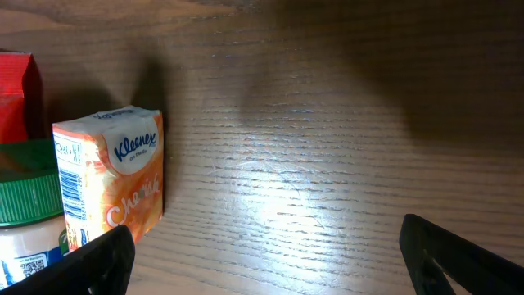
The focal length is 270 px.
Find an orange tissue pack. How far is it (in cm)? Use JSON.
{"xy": [115, 177], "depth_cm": 12.3}
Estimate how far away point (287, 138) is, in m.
0.141
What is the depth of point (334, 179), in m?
0.142
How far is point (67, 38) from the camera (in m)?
0.157
